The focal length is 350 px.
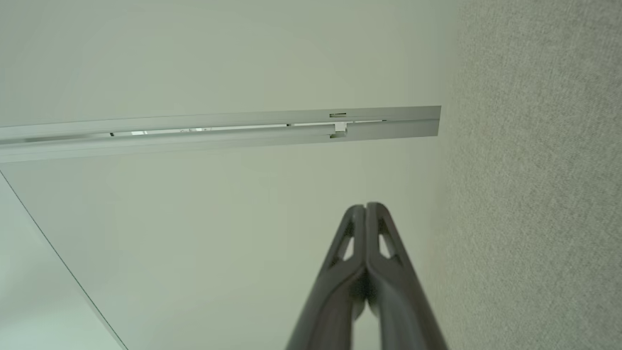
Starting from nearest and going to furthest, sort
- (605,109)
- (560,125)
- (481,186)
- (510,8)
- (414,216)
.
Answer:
(605,109) → (560,125) → (510,8) → (481,186) → (414,216)

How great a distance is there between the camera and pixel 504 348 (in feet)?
0.80

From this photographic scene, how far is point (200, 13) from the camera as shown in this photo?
0.64 m

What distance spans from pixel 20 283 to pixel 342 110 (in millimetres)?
868

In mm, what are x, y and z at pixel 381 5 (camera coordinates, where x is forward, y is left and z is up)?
(623, -127, 302)

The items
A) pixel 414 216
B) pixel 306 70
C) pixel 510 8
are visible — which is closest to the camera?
pixel 510 8

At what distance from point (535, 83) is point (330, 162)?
59.5cm

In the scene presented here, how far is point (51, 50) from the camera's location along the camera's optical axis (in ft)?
2.20

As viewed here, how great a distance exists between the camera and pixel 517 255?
0.22 meters

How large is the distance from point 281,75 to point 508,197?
21.64 inches

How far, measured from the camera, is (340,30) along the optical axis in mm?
651

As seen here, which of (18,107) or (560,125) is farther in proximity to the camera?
(18,107)

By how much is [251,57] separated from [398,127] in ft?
1.06

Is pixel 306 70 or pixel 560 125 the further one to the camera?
pixel 306 70

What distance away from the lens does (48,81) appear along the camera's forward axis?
69.7 cm

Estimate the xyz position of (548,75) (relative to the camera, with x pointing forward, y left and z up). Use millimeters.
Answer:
(181, -132, 56)

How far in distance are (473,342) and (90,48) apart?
75.3 cm

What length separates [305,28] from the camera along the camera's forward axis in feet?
2.14

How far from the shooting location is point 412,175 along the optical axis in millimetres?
792

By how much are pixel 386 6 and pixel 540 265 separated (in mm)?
557

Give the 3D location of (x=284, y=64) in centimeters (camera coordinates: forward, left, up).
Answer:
(69.1, 5.0, 21.0)

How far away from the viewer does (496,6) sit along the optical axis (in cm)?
24.2
